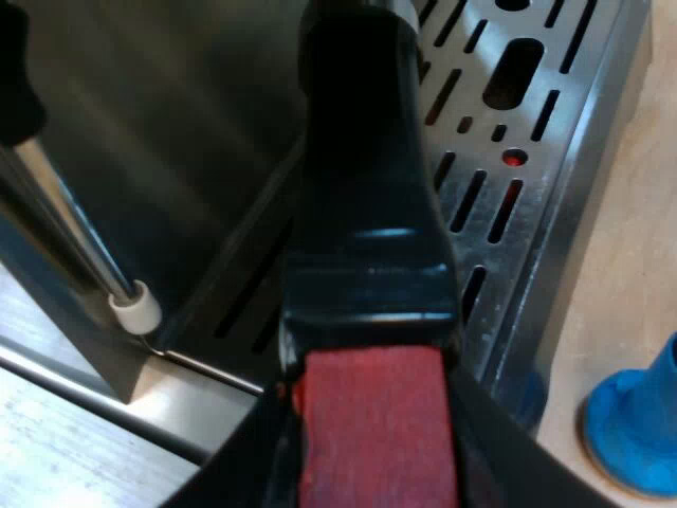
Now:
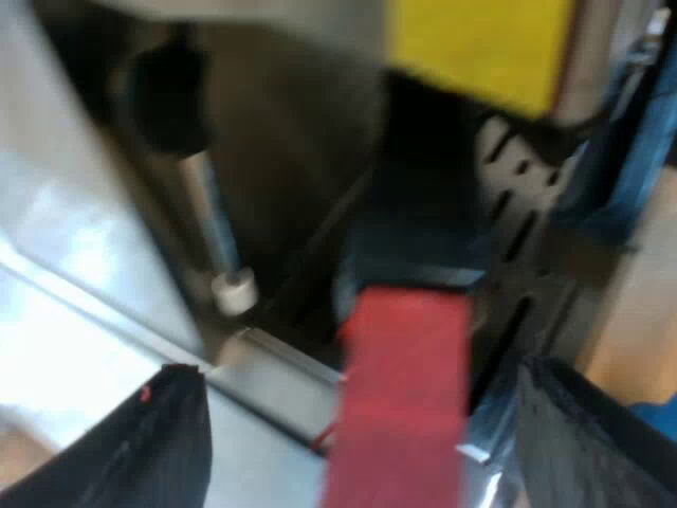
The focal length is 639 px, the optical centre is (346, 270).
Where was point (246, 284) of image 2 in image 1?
[144, 300]
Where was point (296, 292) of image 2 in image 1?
[218, 301]
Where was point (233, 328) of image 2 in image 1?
[143, 354]
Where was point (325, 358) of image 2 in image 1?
[257, 372]
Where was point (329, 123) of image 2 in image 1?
[224, 99]
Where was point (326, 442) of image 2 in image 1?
hidden
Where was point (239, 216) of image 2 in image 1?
[120, 220]
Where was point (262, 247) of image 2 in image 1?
[164, 253]
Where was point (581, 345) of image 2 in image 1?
[548, 313]
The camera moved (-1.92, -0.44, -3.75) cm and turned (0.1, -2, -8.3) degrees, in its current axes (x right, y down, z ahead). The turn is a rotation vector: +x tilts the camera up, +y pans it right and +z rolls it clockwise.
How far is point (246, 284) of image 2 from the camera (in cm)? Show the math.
Match in image 1: (144, 300)
Lens distortion: small
Without the rotation = (144, 300) rotated by (-0.1, 2, 8.3) degrees = (166, 273)
Parallax in x = 166 - 246 = -80 px
Pixels from centre = 166 - 346 = -180 px
Depth = (focal length · move right - pixels from centre · move ahead) / parallax = (639 · (-1.92) - (-180) · (-3.75)) / (-80) = (-1226.88 - 675) / (-80) = -1901.88 / (-80) = 23.8 cm
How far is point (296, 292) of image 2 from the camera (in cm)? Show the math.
Match in image 1: (218, 301)
Lens distortion: small
Without the rotation = (218, 301) rotated by (-0.1, 2, 8.3) degrees = (238, 285)
Parallax in x = 238 - 296 = -58 px
Pixels from centre = 238 - 346 = -108 px
Depth = (focal length · move right - pixels from centre · move ahead) / parallax = (639 · (-1.92) - (-108) · (-3.75)) / (-58) = (-1226.88 - 405) / (-58) = -1631.88 / (-58) = 28.1 cm
